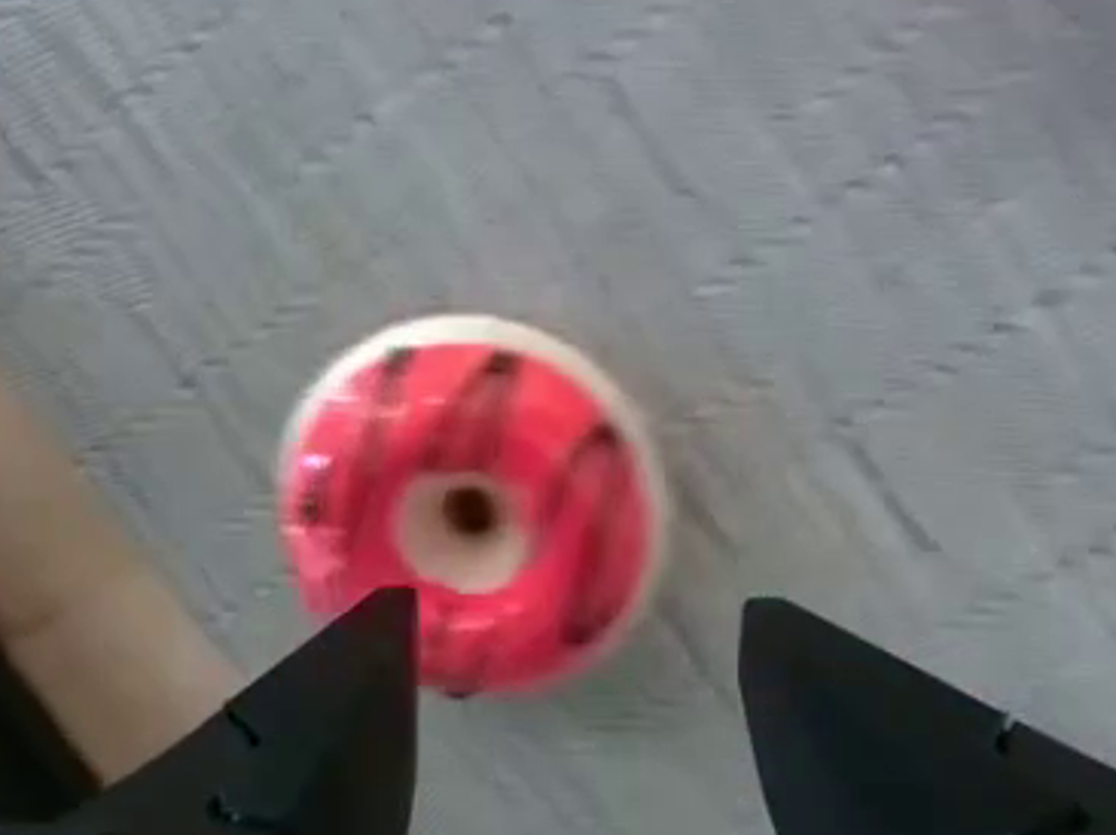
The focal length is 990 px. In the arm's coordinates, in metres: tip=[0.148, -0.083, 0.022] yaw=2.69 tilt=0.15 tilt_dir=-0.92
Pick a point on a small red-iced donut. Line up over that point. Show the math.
Small red-iced donut: at (471, 504)
Going straight down, the gripper lands at: (599, 588)
Gap right in the image ≈ -0.016 m
Gap up in the image ≈ 0.009 m
Image right, in the arm's axes = (cos(yaw), sin(yaw)) = (cos(2.69), sin(2.69)) = (-0.900, 0.436)
Image up, in the arm's axes = (-sin(yaw), cos(yaw)) = (-0.436, -0.900)
Move = gap right × image right + gap up × image up = -0.016 × (-0.900, 0.436) + 0.009 × (-0.436, -0.900) = (0.010, -0.015) m
New position = tip + move = (0.148, -0.083) + (0.010, -0.015) = (0.158, -0.098) m
Length of the move = √(0.010² + (-0.015)²) = 0.018 m
Lined up already (within 0.02 m)? 0.018 < 0.02, so yes
